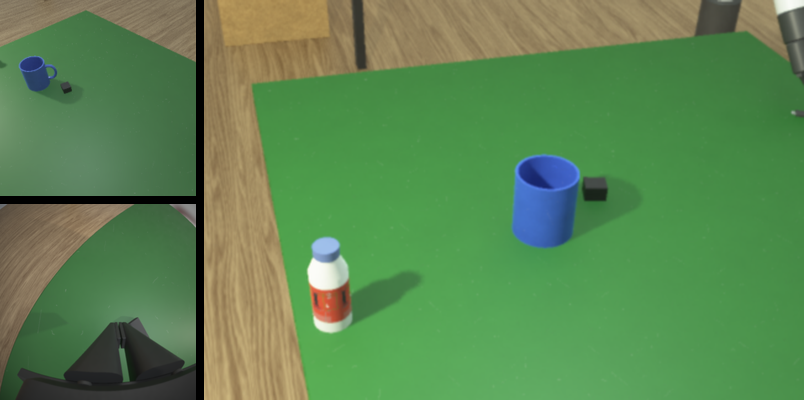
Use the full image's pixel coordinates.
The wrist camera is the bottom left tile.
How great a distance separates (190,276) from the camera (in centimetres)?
15.2

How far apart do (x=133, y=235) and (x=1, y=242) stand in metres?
2.047

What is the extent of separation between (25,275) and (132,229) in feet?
4.009

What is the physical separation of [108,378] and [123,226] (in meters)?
0.203

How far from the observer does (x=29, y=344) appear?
0.085 metres

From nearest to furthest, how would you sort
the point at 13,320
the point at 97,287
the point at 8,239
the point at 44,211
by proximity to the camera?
the point at 97,287
the point at 13,320
the point at 8,239
the point at 44,211

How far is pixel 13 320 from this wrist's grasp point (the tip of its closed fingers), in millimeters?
1197

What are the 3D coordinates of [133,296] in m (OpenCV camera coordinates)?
(0.041, -0.006, 0.116)

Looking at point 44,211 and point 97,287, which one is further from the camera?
point 44,211

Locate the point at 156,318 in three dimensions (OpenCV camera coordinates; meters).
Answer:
(0.072, 0.021, 0.114)

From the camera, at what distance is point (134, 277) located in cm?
12.2

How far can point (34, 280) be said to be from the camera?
38.51 inches

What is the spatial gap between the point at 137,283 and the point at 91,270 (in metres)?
0.057

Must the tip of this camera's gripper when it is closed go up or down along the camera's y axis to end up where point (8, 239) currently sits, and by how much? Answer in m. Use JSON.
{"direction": "up", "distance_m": 1.004}

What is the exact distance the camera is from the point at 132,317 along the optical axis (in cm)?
10.9

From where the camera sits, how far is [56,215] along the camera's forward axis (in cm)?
127.7

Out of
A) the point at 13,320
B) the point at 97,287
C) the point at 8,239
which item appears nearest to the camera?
the point at 97,287

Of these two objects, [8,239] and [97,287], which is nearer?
[97,287]

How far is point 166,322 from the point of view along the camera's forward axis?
115 mm

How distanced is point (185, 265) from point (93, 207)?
2.248 meters

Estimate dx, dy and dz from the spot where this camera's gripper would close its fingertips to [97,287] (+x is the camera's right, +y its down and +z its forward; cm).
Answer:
(-1.7, -3.5, 3.0)

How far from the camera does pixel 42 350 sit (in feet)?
0.284

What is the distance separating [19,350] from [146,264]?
0.628 feet

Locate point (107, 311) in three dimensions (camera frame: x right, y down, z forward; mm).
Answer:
(10, 10, 106)

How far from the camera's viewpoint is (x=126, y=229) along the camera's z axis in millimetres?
146

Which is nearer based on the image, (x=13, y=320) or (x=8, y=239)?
(x=13, y=320)
